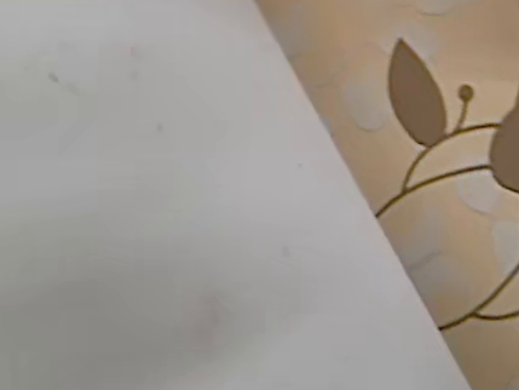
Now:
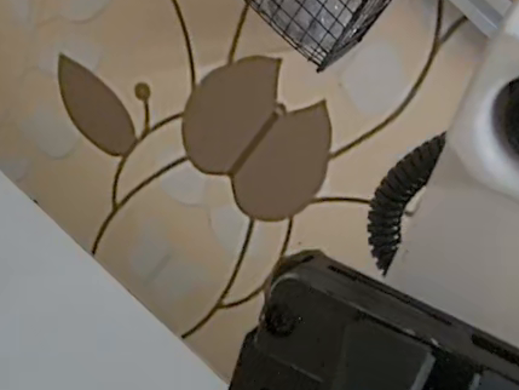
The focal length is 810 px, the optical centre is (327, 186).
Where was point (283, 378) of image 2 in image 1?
moved
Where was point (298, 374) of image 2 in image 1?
moved
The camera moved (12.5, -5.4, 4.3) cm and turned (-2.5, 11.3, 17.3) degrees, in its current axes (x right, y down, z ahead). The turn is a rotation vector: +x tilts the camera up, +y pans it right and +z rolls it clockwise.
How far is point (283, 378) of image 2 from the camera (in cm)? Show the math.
Match in image 1: it moved, so can't triangulate
Estimated depth ≈ 19.7 cm
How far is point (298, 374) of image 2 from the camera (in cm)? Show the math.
Match in image 1: it moved, so can't triangulate
Estimated depth ≈ 19.5 cm
